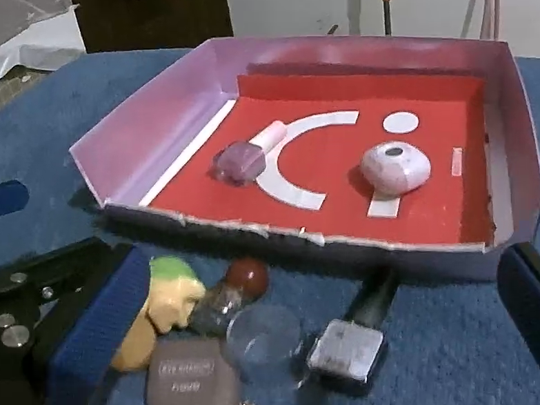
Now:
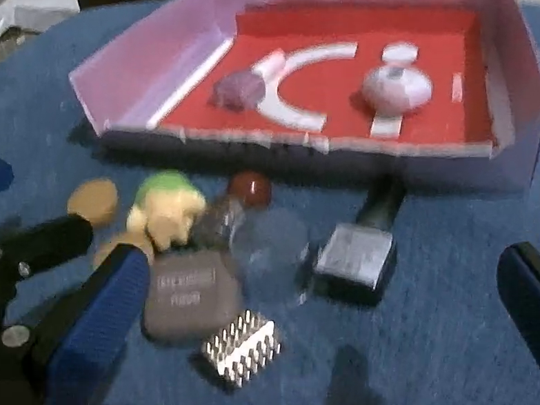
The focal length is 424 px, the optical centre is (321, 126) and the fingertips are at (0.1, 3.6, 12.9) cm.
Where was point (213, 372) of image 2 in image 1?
out of view
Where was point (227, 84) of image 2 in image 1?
[227, 157]
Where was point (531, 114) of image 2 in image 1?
[528, 207]
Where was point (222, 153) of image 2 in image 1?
[220, 236]
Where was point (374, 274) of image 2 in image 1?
[364, 369]
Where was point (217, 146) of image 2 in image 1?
[215, 231]
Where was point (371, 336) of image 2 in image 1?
out of view
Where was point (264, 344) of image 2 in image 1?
out of view
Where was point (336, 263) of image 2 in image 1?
[328, 359]
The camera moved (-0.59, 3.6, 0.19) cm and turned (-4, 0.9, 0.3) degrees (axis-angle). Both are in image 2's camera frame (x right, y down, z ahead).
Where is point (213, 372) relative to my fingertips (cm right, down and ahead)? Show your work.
Match in image 1: out of view, so can't triangulate
Depth ≈ 16.4 cm
Right of the camera ≈ -4.9 cm
Down from the camera ≈ 11.2 cm
Offset = (right, down, depth) − fingertips = (-4.9, 11.2, 16.4) − (0.1, 3.6, 12.9) = (-5.0, 7.6, 3.5) cm
If I closed now, would that point be between the fingertips? no
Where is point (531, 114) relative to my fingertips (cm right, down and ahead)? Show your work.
Match in image 1: (528, 207)
Lens distortion: too large to triangulate
Depth ≈ 22.5 cm
Right of the camera ≈ 12.2 cm
Down from the camera ≈ -0.7 cm
Offset = (right, down, depth) − fingertips = (12.2, -0.7, 22.5) − (0.1, 3.6, 12.9) = (12.1, -4.3, 9.6) cm
If I closed now, would that point be between the fingertips? no
